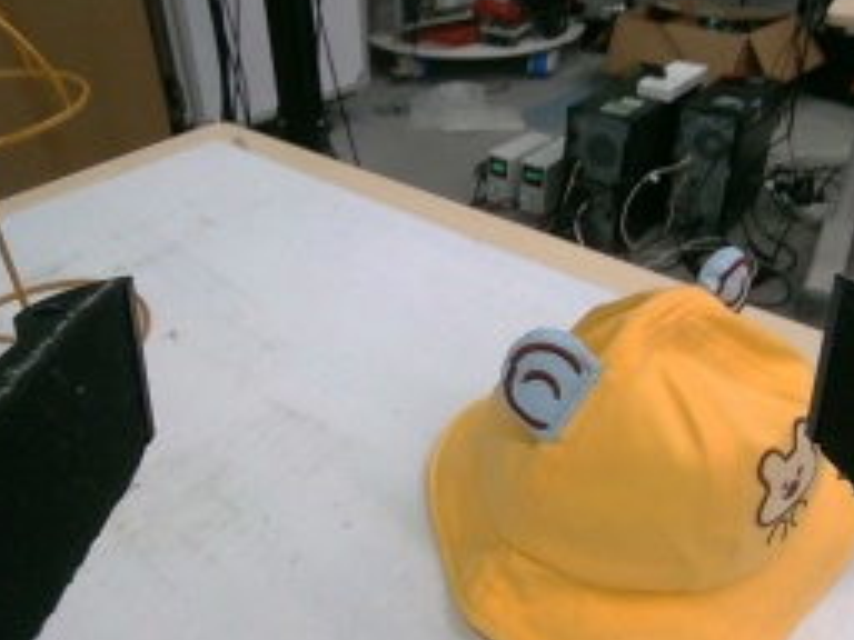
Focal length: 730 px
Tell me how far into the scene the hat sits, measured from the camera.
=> approximately 0.29 metres
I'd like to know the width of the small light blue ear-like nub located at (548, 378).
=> approximately 0.04 metres
